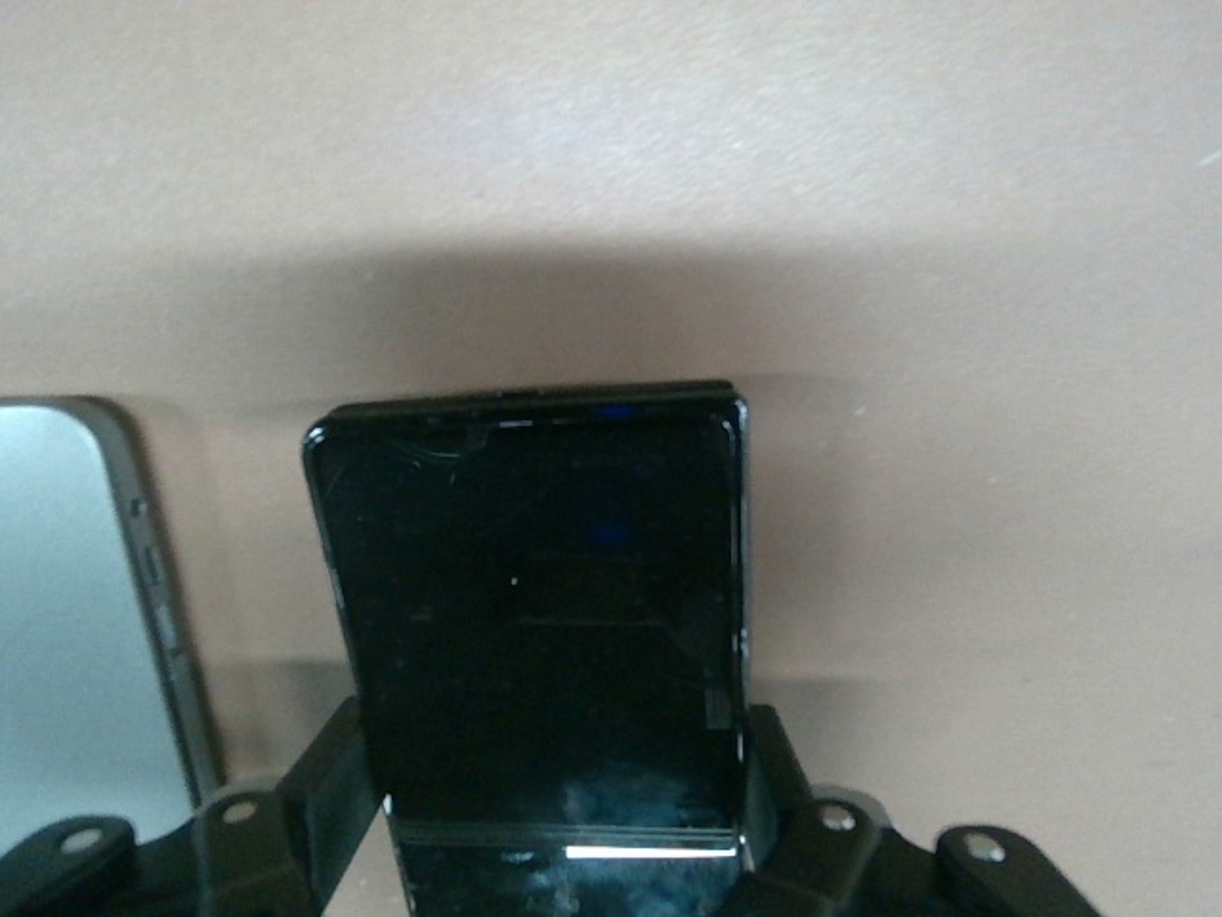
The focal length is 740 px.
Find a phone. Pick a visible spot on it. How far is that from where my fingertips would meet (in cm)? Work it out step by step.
Where the fingertips would meet: pixel (567, 730), depth ≈ 16.4 cm
Phone: pixel (537, 553), depth ≈ 12.4 cm
Ahead = object depth - fingertip depth = 12.4 - 16.4 = -4.0 cm
Right of the fingertips ≈ -0.2 cm
Down from the fingertips ≈ -4.4 cm
Total distance = √(ahead² + right² + down²) = √((-4.0)² + (-0.2)² + (-4.4)²) = 5.9 cm
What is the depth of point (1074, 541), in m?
0.139
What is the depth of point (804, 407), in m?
0.134
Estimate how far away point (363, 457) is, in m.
0.120
